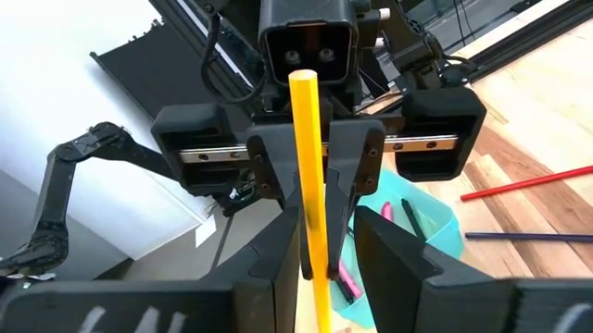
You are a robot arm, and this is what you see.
Is the red pencil located at (x=528, y=182) rightward of where the gripper currently is? Yes or no?
=> yes
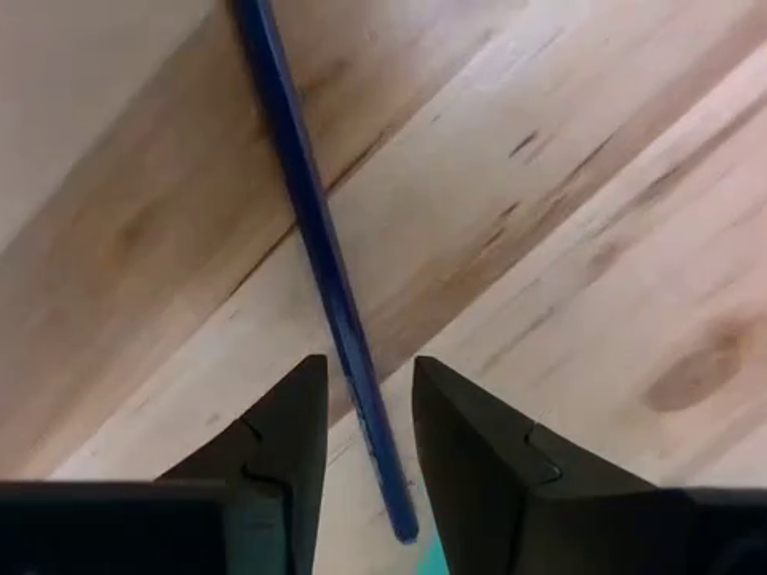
Is the thin dark blue pencil located at (x=304, y=208) rightward of where the gripper currently is? Yes or no?
=> no
